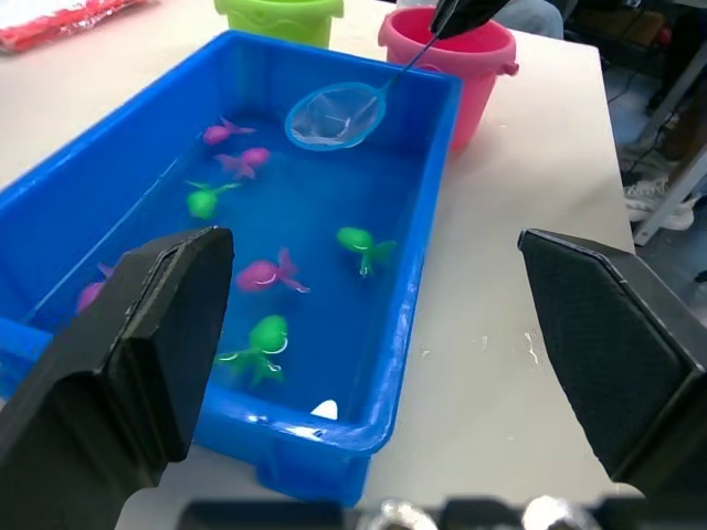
Compared with the spot at <390, 337>, the spot at <71, 177> is farther from the lens by 5.1 cm.
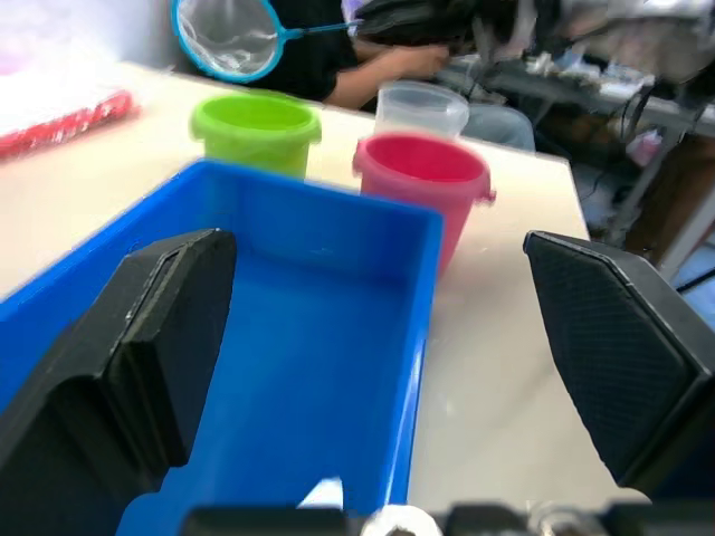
Compared with the spot at <63, 279>, the spot at <558, 76> is farther from the lens by 87.7 cm.
